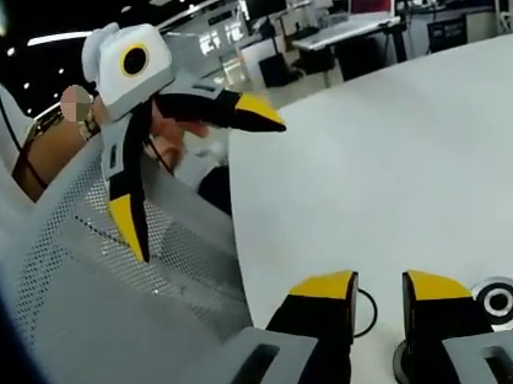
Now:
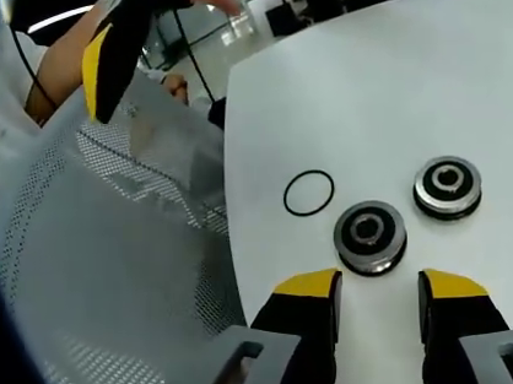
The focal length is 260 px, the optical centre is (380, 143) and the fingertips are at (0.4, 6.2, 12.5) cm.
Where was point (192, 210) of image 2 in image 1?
[197, 292]
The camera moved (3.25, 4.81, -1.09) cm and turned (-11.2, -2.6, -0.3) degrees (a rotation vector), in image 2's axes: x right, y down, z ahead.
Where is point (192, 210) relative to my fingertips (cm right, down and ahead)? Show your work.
Same point in image 1: (197, 292)
Lens distortion: too large to triangulate
Depth by eye: about 19.1 cm
Right of the camera: about -17.6 cm
Down from the camera: about 6.2 cm
From the fingertips = (right, down, depth) - fingertips = (-17.6, 6.2, 19.1) - (0.4, 6.2, 12.5) = (-18.0, 0.0, 6.6) cm
If I closed now, would that point be between the fingertips? no
